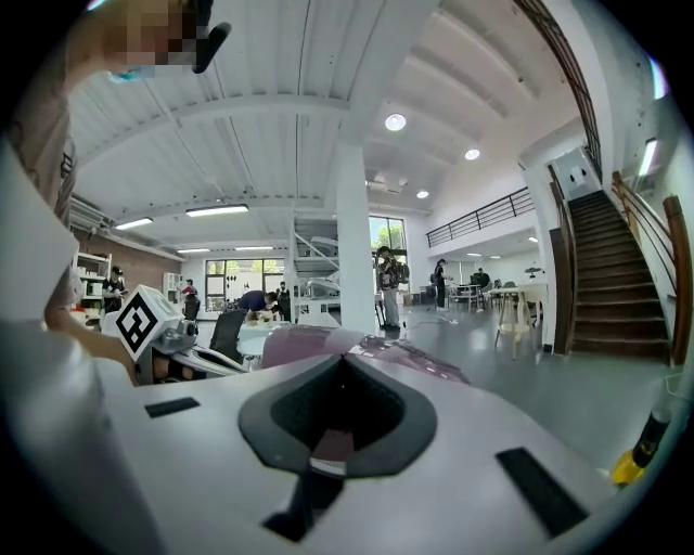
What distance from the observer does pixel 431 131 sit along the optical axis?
409.0 centimetres

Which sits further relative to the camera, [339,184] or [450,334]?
[450,334]

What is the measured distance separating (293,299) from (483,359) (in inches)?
87.18

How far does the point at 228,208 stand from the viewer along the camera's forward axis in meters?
2.318

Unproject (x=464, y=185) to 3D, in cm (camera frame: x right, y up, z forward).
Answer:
(486.6, 368.0, 542.7)

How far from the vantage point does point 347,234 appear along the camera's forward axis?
1438mm

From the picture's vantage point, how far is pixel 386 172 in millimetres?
6004

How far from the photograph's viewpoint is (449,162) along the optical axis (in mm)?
5443

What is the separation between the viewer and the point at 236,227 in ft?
12.575

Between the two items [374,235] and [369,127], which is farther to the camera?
[374,235]

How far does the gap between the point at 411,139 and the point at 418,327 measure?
235.74 inches

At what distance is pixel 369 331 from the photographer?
1.370 metres

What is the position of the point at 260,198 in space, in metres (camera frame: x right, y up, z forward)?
(-1.674, 1.481, 2.817)

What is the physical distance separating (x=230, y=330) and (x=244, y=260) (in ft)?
15.913

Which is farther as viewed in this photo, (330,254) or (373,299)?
(330,254)

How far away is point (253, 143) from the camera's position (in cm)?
155.0

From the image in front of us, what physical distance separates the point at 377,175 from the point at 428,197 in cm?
308.2
